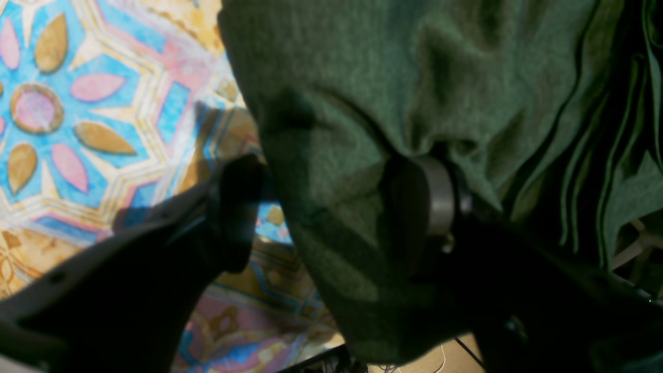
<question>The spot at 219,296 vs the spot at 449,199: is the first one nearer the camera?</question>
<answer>No</answer>
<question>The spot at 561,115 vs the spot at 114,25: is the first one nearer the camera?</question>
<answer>No</answer>
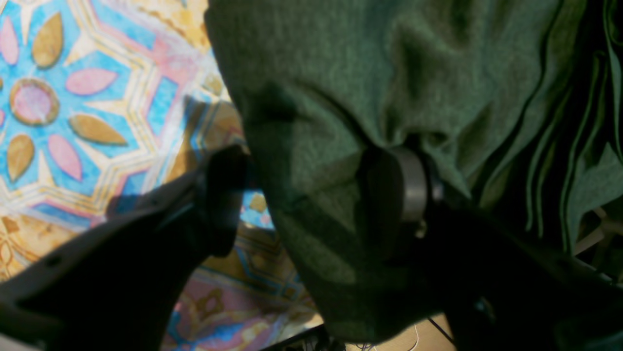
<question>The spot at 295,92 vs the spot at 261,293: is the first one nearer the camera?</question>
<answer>Yes</answer>
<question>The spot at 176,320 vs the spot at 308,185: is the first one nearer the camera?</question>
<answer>No</answer>
